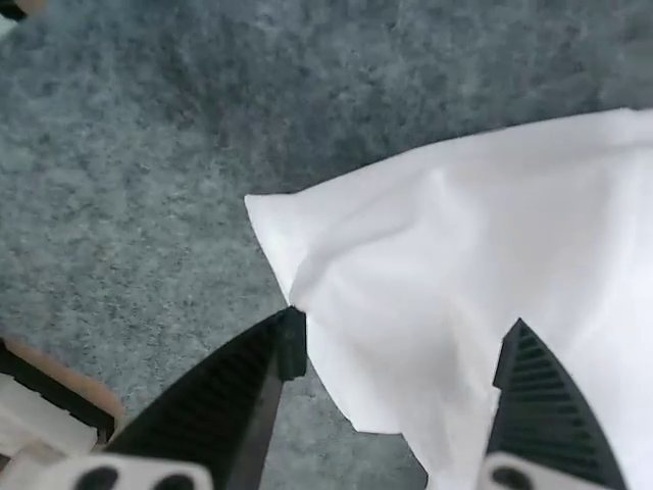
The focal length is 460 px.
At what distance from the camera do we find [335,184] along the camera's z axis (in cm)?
13.4

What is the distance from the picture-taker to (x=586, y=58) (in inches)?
4.48

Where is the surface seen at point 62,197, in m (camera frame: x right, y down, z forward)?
(-0.084, -0.015, 0.142)

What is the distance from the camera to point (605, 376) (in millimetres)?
149

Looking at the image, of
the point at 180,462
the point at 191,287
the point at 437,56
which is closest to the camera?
the point at 180,462

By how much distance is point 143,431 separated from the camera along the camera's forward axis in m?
0.084

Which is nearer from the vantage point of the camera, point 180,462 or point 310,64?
point 180,462

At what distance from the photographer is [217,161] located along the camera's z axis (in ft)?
0.448

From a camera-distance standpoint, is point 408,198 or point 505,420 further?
point 408,198

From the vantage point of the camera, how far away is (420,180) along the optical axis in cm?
12.5

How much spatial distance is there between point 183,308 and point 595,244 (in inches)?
5.43

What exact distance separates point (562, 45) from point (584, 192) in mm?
37

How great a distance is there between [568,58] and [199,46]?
0.304 ft

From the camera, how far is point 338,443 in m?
0.207

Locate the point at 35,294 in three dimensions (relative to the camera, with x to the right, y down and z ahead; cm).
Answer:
(-10.9, 1.8, 16.7)

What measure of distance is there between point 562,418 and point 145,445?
77 millimetres

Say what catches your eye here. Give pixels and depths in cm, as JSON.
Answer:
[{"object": "white shirt", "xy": [490, 297], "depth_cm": 14.1}]

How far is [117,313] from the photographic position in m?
0.174
